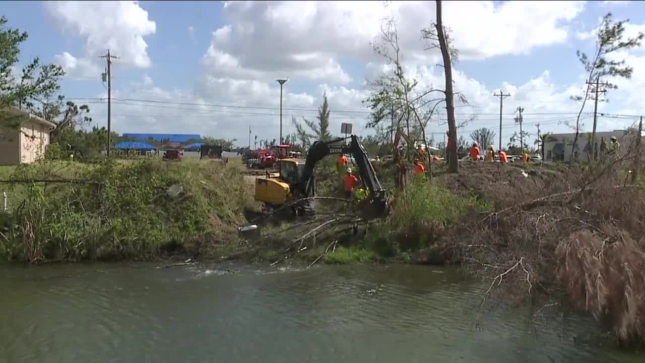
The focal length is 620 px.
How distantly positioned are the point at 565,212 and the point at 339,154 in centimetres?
905

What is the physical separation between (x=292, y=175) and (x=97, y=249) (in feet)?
22.7

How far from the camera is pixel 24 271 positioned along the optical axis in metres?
16.2

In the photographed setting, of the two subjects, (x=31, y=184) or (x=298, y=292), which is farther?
(x=31, y=184)

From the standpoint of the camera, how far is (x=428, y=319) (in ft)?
37.9

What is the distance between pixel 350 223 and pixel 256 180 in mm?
4319

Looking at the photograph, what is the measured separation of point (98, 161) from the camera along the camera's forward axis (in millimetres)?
20422

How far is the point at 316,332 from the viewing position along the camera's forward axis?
10711 mm

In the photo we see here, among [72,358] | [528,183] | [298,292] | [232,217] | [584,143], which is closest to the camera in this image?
[72,358]

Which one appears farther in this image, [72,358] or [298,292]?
[298,292]

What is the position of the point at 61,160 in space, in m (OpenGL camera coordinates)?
(-8.51, 0.68, -20.08)

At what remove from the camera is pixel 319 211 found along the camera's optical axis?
21141 mm

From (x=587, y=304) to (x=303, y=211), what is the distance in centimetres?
1286

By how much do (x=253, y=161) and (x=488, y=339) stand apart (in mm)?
33036

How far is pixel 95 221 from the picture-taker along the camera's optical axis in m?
18.1

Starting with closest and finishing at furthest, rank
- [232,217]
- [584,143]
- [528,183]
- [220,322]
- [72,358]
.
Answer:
[72,358] → [220,322] → [528,183] → [232,217] → [584,143]

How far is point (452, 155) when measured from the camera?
25.8 metres

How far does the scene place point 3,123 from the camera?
21.2m

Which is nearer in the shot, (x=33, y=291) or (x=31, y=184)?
(x=33, y=291)

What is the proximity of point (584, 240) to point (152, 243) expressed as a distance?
42.2 ft

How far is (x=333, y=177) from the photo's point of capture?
26906mm

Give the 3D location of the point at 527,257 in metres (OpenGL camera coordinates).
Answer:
(3.47, -1.28, -10.41)

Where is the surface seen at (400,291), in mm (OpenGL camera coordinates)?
(1776, -2495, -13945)
